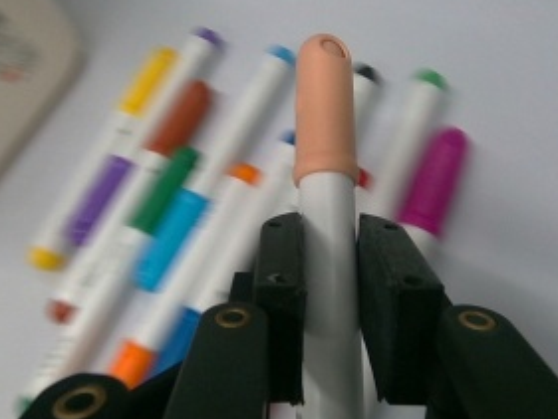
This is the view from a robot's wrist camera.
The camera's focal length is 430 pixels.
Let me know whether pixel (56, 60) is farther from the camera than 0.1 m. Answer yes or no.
Yes.

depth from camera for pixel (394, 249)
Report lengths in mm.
About 84 mm.

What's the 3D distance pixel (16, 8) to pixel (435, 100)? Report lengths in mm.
I get 220 mm.

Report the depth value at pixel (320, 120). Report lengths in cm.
Depth: 10.9 cm.

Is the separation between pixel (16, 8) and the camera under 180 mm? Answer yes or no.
No.

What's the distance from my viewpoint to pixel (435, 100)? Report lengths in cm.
It's 18.8 cm away.

